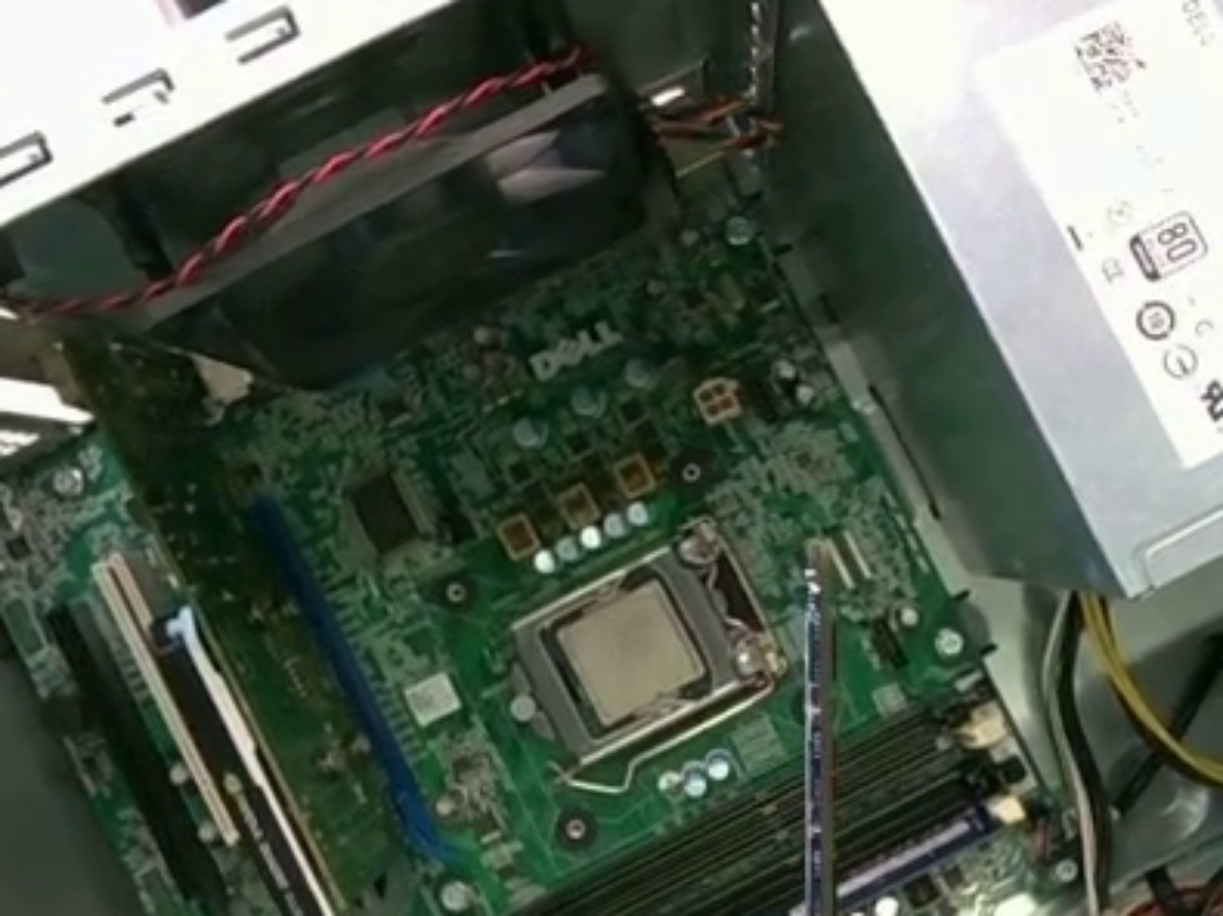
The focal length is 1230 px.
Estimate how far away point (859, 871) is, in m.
0.333
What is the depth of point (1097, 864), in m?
0.338
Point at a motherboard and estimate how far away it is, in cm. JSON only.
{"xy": [413, 660], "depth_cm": 34.8}
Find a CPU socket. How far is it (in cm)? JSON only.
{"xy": [661, 648], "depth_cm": 34.4}
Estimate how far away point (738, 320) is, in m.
0.352
